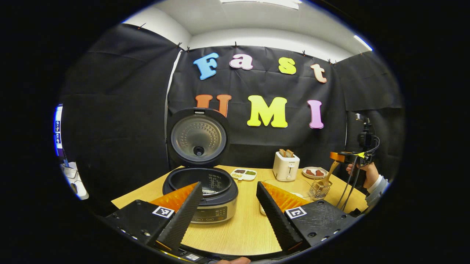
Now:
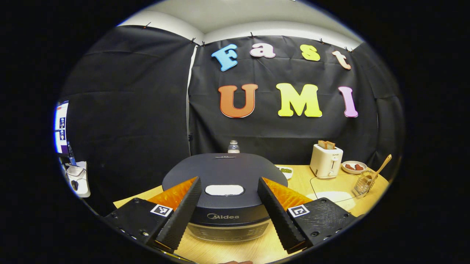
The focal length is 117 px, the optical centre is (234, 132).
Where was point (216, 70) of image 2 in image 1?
[195, 78]
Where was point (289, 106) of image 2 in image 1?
[257, 117]
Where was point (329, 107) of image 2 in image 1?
[295, 119]
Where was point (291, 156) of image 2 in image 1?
[256, 161]
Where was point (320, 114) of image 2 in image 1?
[285, 125]
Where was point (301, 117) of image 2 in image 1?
[268, 127]
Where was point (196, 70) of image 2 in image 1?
[177, 77]
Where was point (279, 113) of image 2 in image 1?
[248, 123]
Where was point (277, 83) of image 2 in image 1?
[249, 95]
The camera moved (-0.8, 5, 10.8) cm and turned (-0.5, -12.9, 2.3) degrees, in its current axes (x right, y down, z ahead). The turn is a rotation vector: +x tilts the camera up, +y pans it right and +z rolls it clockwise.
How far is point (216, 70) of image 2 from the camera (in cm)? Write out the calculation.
In image 1: (195, 78)
Lens distortion: too large to triangulate
Depth by eye ≈ 87.6 cm
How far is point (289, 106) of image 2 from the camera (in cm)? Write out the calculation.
In image 1: (257, 117)
Lens distortion: too large to triangulate
Depth by eye ≈ 73.8 cm
